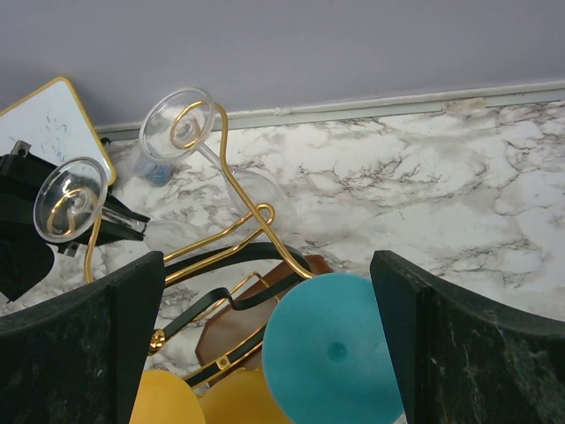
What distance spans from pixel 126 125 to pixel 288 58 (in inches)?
16.07

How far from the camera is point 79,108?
62.5 centimetres

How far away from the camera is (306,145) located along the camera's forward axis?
0.543 m

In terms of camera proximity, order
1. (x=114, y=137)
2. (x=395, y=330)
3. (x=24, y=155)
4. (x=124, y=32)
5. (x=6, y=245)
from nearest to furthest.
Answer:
1. (x=395, y=330)
2. (x=6, y=245)
3. (x=24, y=155)
4. (x=124, y=32)
5. (x=114, y=137)

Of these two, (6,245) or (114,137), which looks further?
(114,137)

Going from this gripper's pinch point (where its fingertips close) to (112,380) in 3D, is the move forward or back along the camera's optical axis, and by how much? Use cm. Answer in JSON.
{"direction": "back", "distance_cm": 4.8}

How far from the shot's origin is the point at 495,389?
66mm

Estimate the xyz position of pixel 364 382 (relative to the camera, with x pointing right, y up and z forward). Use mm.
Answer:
(36, -76, 156)

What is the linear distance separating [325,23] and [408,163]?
210 mm

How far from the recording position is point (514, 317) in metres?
0.074

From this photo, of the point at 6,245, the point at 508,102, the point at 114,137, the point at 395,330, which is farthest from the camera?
the point at 114,137

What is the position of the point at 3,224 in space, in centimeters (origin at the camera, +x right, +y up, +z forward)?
(-20.9, -0.8, 25.6)

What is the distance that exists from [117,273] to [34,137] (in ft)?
2.269

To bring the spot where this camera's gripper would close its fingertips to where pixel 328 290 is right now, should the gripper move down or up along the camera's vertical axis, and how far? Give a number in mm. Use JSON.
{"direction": "down", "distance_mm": 20}

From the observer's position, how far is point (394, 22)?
1.356ft

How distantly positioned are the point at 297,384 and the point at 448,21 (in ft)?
1.404

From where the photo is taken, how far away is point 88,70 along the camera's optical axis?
0.592 meters

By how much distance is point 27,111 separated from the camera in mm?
639

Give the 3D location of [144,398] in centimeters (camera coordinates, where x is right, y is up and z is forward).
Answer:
(-7.6, -10.0, 18.6)

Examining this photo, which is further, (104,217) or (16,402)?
(104,217)

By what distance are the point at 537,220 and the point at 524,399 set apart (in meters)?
0.411

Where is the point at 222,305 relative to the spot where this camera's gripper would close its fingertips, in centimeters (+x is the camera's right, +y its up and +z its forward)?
(-8.1, -11.1, 34.1)

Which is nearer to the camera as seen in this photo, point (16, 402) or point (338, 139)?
point (16, 402)

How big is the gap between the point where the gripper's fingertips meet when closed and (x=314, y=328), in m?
0.046

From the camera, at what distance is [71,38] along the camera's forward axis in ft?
1.729

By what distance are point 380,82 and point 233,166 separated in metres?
0.263

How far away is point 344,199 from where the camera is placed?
1.597 ft
